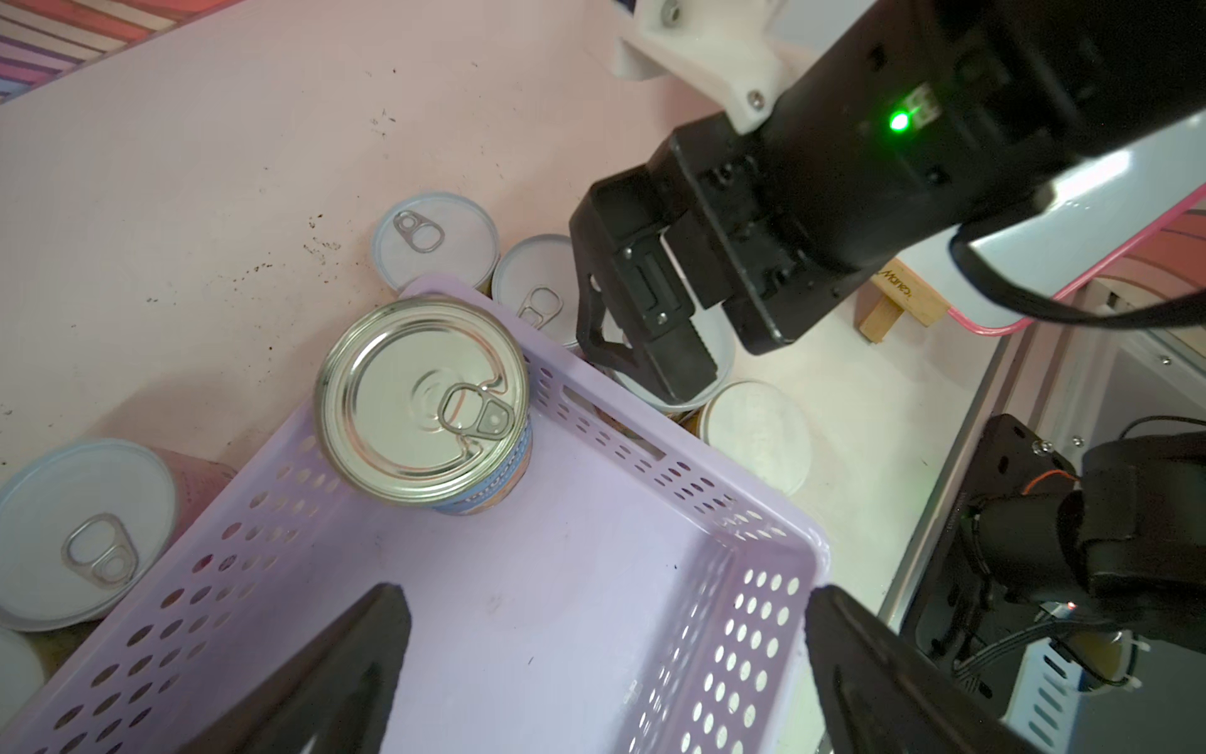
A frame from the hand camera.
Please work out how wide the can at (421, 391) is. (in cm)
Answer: 8.5 cm.
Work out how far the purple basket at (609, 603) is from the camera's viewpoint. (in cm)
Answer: 26.1 cm.
